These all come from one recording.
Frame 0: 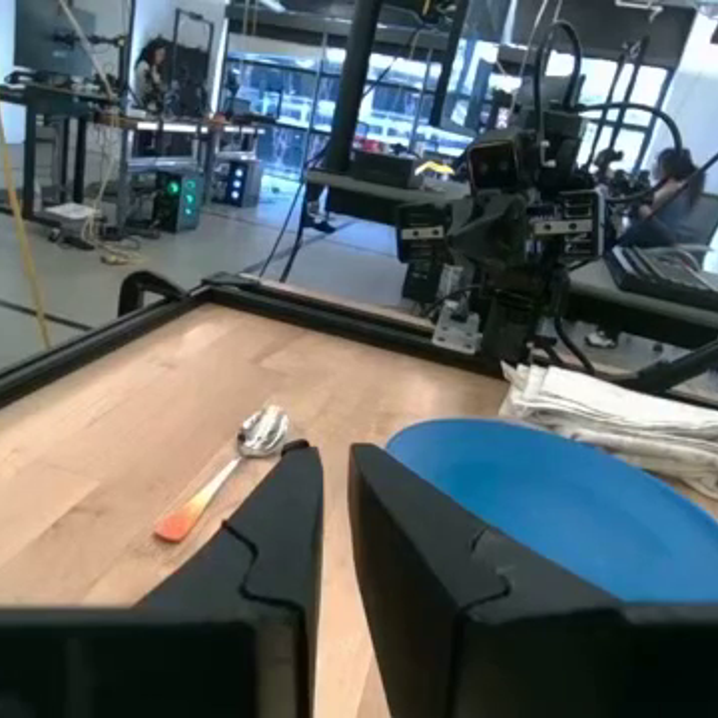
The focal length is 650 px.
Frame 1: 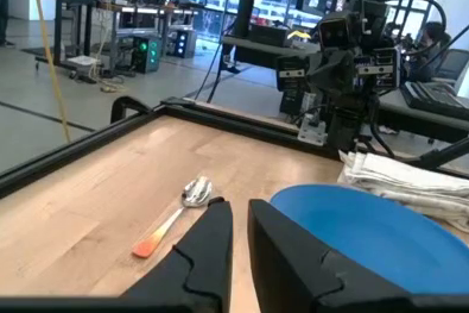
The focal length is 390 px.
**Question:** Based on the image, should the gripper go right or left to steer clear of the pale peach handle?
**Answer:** right

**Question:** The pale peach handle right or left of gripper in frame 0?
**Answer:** left

